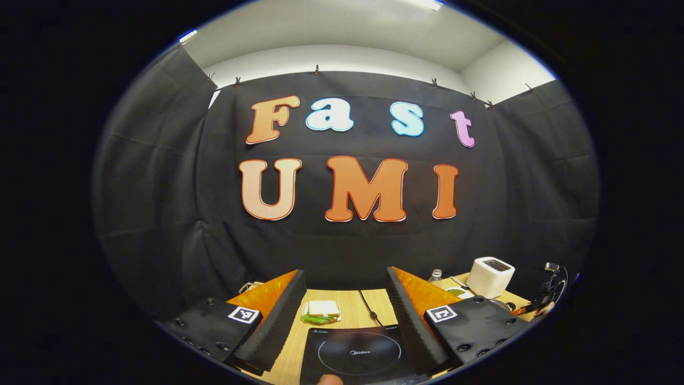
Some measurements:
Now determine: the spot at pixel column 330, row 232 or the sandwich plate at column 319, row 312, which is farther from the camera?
That's the spot at pixel column 330, row 232.
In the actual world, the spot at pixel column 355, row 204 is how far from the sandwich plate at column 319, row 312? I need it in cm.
I'd say 49 cm.
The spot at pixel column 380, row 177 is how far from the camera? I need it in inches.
It's 27 in away.
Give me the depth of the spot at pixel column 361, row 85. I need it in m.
0.78 m, roughly.
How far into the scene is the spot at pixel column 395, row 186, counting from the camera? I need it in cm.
Close to 69 cm.
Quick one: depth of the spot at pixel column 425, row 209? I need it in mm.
Around 697 mm.
